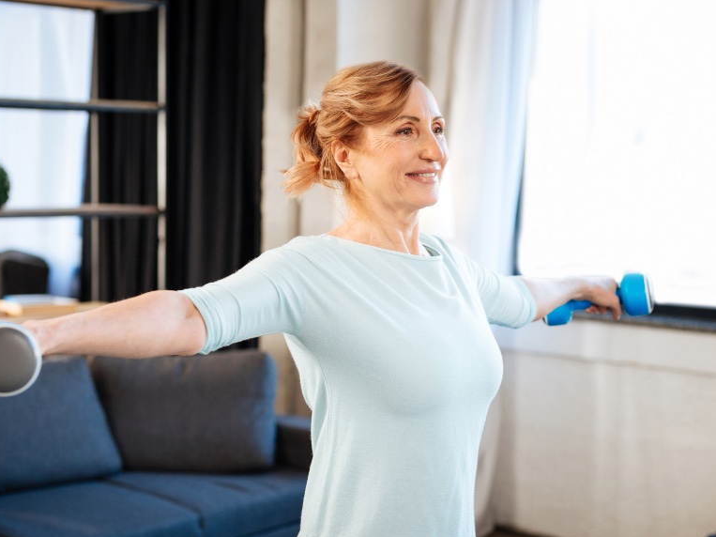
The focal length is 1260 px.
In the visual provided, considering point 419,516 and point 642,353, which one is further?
point 642,353

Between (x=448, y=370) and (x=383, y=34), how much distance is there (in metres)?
3.52

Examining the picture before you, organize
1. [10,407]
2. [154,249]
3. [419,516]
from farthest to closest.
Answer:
[154,249] → [10,407] → [419,516]

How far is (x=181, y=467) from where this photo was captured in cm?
392

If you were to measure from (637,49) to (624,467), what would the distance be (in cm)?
145

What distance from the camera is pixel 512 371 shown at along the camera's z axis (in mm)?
4663

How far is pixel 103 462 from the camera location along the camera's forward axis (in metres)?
3.80

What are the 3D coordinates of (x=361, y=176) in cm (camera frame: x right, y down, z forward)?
(0, -11, 146)

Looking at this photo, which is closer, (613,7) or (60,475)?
(60,475)

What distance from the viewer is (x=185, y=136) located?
4.96 metres

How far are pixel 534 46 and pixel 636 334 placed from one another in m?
1.11

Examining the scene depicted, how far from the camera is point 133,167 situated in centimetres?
519

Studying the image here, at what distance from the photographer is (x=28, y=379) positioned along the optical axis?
103cm

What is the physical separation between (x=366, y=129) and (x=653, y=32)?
3.14m

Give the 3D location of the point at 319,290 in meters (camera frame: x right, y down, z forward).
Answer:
(-0.04, 0.02, 1.37)

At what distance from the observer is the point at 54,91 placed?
210 inches

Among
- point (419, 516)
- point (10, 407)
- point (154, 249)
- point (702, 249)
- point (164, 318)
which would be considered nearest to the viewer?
point (164, 318)

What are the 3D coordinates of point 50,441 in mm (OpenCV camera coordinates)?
(-906, 509, 3684)

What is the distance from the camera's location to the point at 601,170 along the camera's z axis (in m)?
4.48

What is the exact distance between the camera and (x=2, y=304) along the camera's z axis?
419 centimetres

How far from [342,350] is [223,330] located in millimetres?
186

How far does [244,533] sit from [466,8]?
2099 mm

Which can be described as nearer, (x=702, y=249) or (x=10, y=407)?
(x=10, y=407)
